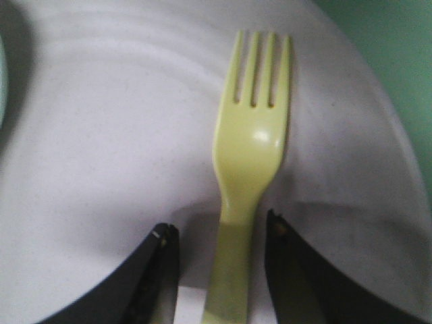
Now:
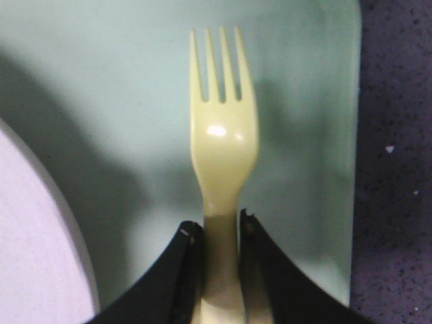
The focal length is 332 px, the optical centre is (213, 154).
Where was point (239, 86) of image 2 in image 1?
moved
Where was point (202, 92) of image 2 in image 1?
moved
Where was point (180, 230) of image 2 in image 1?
on the gripper
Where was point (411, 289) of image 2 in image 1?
out of view
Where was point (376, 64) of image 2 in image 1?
out of view
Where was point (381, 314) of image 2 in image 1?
out of view
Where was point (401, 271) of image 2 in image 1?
out of view
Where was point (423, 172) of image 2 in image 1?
out of view
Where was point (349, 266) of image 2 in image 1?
out of view
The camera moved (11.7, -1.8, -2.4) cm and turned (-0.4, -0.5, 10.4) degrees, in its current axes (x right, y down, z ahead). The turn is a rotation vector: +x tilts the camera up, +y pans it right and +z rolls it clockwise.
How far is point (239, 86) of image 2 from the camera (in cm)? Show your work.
Same point in image 1: it moved, so can't triangulate
Depth by eye ≈ 11.3 cm
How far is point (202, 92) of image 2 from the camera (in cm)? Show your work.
Same point in image 1: it moved, so can't triangulate
Depth by eye ≈ 11.2 cm
